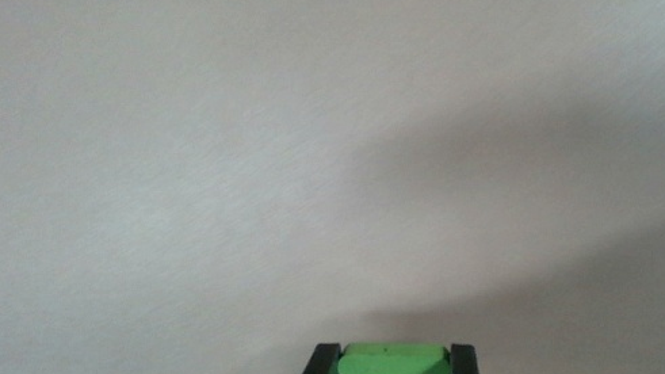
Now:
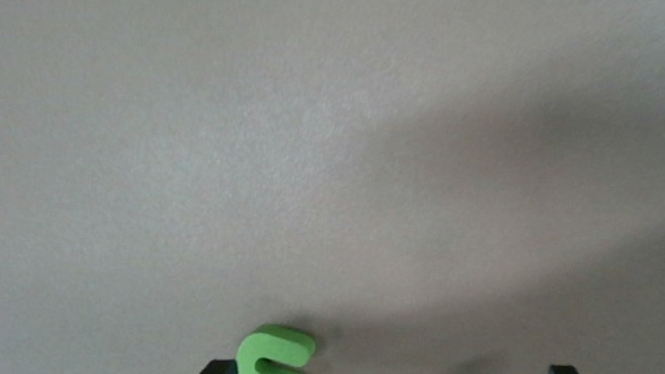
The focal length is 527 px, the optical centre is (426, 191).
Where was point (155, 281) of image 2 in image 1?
out of view
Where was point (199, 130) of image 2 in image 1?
[82, 291]
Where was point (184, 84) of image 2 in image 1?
[68, 249]
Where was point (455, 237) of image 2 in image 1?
out of view
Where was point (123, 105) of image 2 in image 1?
[10, 268]
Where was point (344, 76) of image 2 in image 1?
[214, 243]
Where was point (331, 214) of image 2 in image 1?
[205, 366]
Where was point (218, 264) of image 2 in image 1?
out of view
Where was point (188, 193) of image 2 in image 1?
[72, 347]
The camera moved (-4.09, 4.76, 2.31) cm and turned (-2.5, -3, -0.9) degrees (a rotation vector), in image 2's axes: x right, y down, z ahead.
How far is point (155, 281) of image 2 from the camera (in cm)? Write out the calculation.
Match in image 1: out of view, so can't triangulate
Depth by eye ≈ 18.7 cm
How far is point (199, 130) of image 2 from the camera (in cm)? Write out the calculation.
Match in image 1: (82, 291)
Lens distortion: small
With the camera's turn undone = (82, 291) rotated by (2.5, 3, 0.9) degrees = (121, 260)
Shift in y = 260 − 130 = 130 px
Pixels from centre = 260 − 191 = 69 px
Depth = (focal length × move down − pixels from centre × move ahead) ÷ shift = (527 × 4.76 − 69 × 2.31) ÷ 130 = (2508.52 − 159.39) ÷ 130 = 2349.13 ÷ 130 = 18.1 cm
